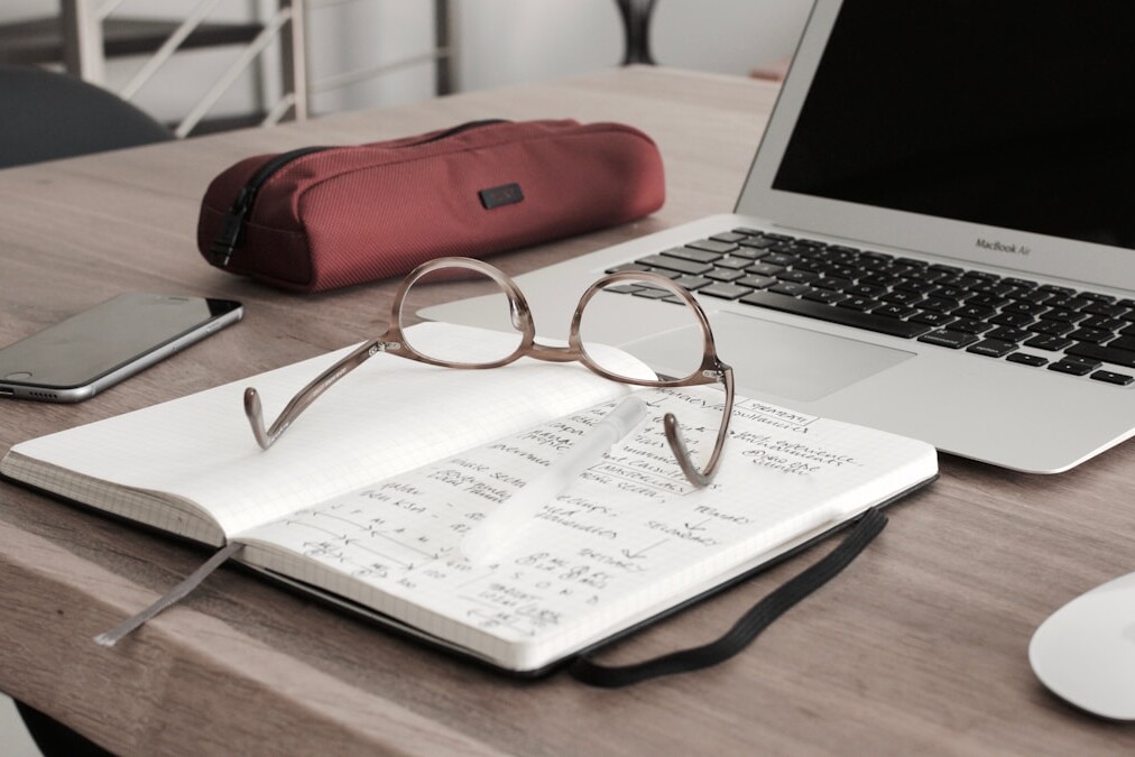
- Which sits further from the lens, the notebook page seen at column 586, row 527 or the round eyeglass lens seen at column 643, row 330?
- the round eyeglass lens
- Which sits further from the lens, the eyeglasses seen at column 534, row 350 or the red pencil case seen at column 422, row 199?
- the red pencil case
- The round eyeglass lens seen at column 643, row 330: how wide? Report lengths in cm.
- approx. 5.1 centimetres
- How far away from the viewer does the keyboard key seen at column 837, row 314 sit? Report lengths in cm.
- approx. 81.3 centimetres
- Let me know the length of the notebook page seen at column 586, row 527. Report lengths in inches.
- approx. 8.1 inches
